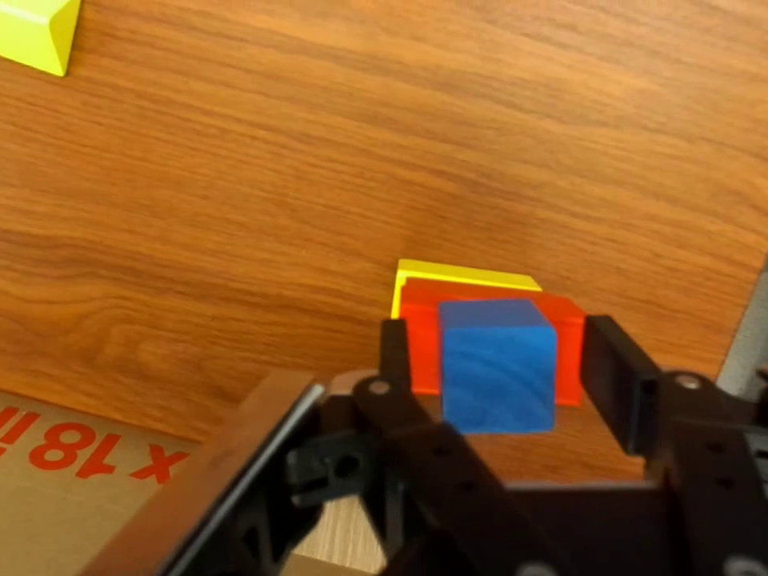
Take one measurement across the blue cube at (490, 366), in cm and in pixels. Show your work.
Physical span ≈ 3.0 cm
Edges: (441, 368), (555, 365)
Apparent span = √((555 - 441)² + (368 - 365)²) = 114 px
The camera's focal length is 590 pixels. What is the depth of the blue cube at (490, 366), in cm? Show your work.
Distance from the camera = focal length × physical span / apparent span = 590 × 3.0 / 114 = 15.5 cm
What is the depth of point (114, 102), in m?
0.264
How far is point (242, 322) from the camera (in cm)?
28.6
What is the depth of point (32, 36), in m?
0.243
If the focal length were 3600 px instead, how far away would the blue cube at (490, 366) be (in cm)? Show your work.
Distance from the camera = focal length × physical span / apparent span = 3600 × 3.0 / 114 = 94.7 cm
